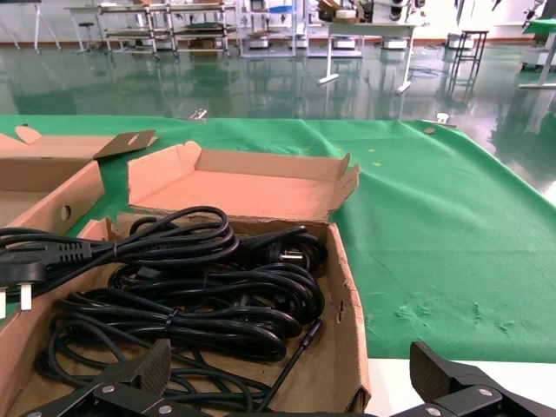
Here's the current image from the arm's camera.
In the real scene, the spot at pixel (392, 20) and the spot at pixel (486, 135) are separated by 1.2m, point to point.
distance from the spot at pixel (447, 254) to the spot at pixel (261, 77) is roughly 3.7m
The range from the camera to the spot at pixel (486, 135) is 2.3m.
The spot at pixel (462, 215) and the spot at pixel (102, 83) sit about 4.2m from each other.
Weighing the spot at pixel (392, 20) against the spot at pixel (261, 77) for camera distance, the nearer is the spot at pixel (392, 20).
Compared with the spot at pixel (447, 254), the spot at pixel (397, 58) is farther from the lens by 3.8m.
